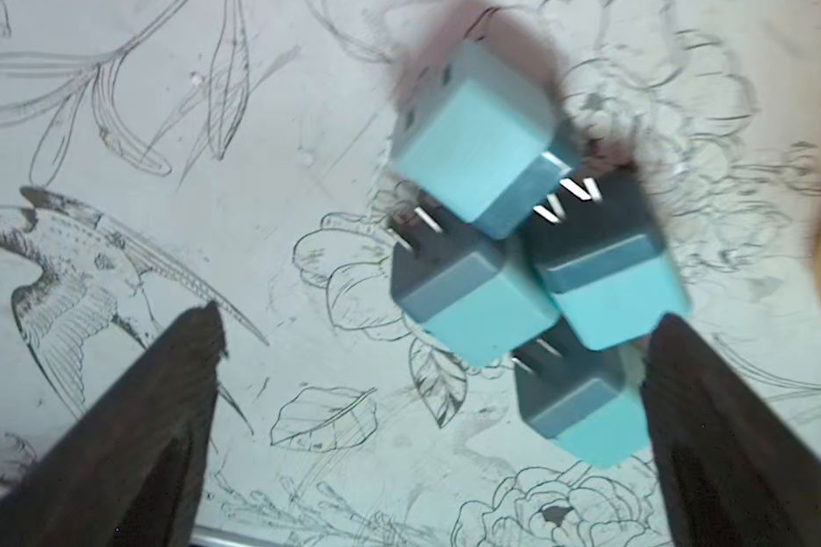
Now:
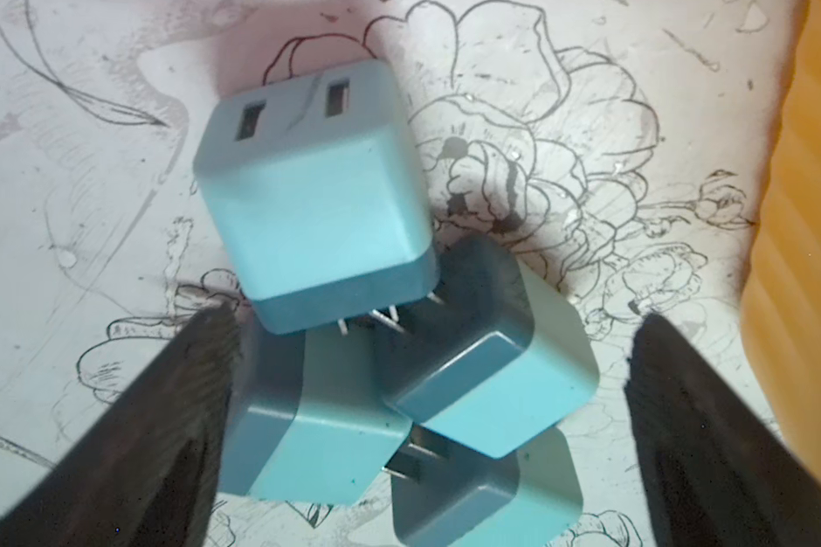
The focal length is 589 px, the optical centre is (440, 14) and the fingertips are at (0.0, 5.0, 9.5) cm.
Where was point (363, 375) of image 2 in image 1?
[516, 265]
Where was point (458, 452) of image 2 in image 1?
[574, 350]
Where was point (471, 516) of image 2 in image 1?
[585, 406]
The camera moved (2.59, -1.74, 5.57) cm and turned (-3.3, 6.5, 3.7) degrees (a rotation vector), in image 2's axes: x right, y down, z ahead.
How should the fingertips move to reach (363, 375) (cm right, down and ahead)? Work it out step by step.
Match in image 1: (516, 265)
Lens distortion: small
Without the rotation = (516, 265) rotated by (3.3, -6.5, -3.7) degrees = (462, 221)
Disparity in y = 221 - 375 = -154 px
Pixels from centre = 221 - 14 = 207 px
Depth = (focal length · move down - pixels from centre · move ahead) / disparity = (589 · (-1.74) - 207 · 5.57) / (-154) = (-1024.86 - 1152.99) / (-154) = -2177.85 / (-154) = 14.1 cm
Right of the camera ≈ -1.8 cm
Down from the camera ≈ 8.1 cm
Offset = (right, down, depth) - fingertips = (-1.8, 8.1, 14.1) - (0.0, 5.0, 9.5) = (-1.8, 3.1, 4.6) cm
Would closing now pinch that exact spot? no
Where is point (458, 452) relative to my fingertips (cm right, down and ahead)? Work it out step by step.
Match in image 1: (574, 350)
Lens distortion: small
Without the rotation = (574, 350) rotated by (3.3, -6.5, -3.7) degrees = (521, 293)
Disparity in y = 293 - 452 = -159 px
Pixels from centre = 293 - 14 = 279 px
Depth = (focal length · move down - pixels from centre · move ahead) / disparity = (589 · (-1.74) - 279 · 5.57) / (-159) = (-1024.86 - 1554.03) / (-159) = -2578.89 / (-159) = 16.2 cm
Right of the camera ≈ 0.5 cm
Down from the camera ≈ 11.3 cm
Offset = (right, down, depth) - fingertips = (0.5, 11.3, 16.2) - (0.0, 5.0, 9.5) = (0.5, 6.3, 6.7) cm
Would closing now pinch that exact spot? no
